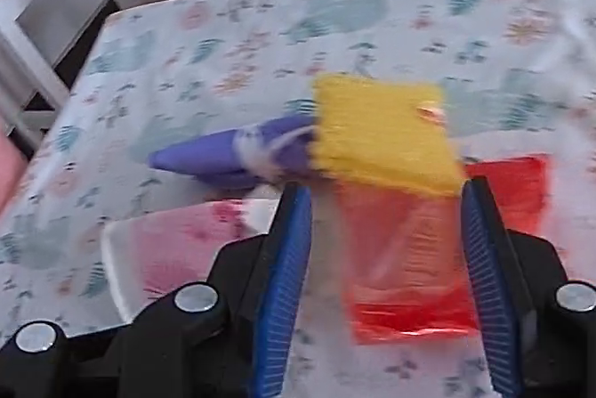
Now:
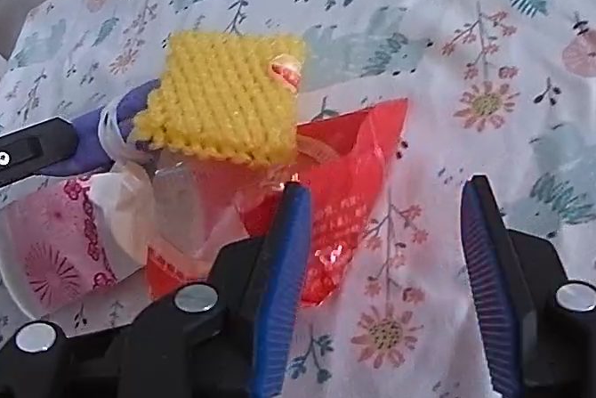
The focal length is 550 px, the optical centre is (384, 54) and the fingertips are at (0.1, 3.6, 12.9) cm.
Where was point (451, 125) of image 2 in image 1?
[585, 179]
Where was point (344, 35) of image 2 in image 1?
[479, 89]
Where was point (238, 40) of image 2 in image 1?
[376, 82]
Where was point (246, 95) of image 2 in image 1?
[410, 136]
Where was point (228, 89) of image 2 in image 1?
[391, 129]
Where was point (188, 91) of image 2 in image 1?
[356, 126]
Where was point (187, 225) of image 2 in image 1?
[330, 254]
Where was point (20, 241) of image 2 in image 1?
[145, 256]
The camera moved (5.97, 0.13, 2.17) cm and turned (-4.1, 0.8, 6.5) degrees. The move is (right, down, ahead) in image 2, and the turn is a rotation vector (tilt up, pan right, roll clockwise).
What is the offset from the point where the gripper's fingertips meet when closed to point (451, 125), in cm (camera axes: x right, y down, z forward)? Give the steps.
In image 1: (585, 179)
Lens distortion: too large to triangulate
Depth by eye ≈ 18.9 cm
Right of the camera = (x - centre x) · depth / focal length = (451 - 384) · 18.9 / 550 = 2.3 cm
Down from the camera = (y - centre y) · depth / focal length = (125 - 54) · 18.9 / 550 = 2.4 cm
Offset = (right, down, depth) - fingertips = (2.3, 2.4, 18.9) - (0.1, 3.6, 12.9) = (2.2, -1.2, 6.0) cm
Between the fingers? no
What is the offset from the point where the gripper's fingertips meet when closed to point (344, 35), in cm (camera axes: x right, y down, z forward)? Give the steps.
In image 1: (479, 89)
Lens distortion: small
With the camera's turn undone = (479, 89) rotated by (4.1, -0.8, -6.5) degrees = (472, 39)
Disparity in x = 472 - 344 = 128 px
Pixels from centre = 472 - 384 = 88 px
Depth = (focal length · move right - pixels from centre · move ahead) / disparity = (550 · 5.97 - 88 · 2.17) / 128 = (3283.5 - 190.96) / 128 = 3092.54 / 128 = 24.2 cm
Right of the camera = (x - centre x) · depth / focal length = (344 - 384) · 24.2 / 550 = -1.8 cm
Down from the camera = (y - centre y) · depth / focal length = (35 - 54) · 24.2 / 550 = -0.8 cm
Offset = (right, down, depth) - fingertips = (-1.8, -0.8, 24.2) - (0.1, 3.6, 12.9) = (-1.9, -4.4, 11.3) cm
Between the fingers? no
